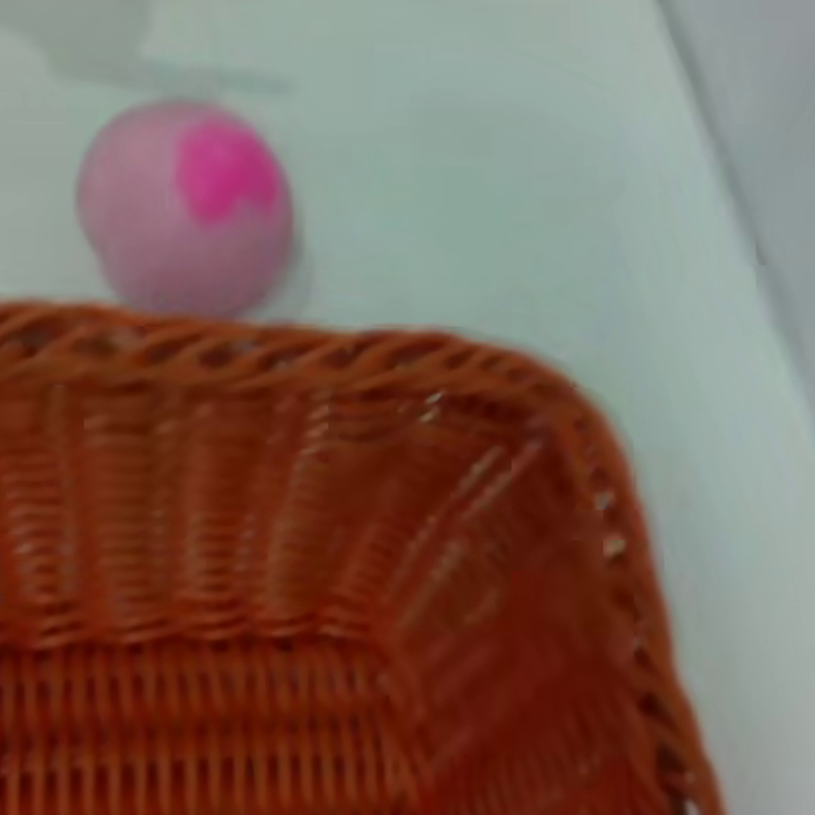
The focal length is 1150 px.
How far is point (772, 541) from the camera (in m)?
0.372
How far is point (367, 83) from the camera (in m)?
0.471
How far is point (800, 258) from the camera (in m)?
0.417
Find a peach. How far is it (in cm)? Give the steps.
Position in the image: (188, 203)
Edge pixels: (79, 208), (292, 208)
Size in pixels = 292 - 79 = 213 px
Actual size ~ 6.6 cm
Distance from the camera = focal length * actual size / size in pixels = 1150 * 6.6 / 213 = 35.6 cm
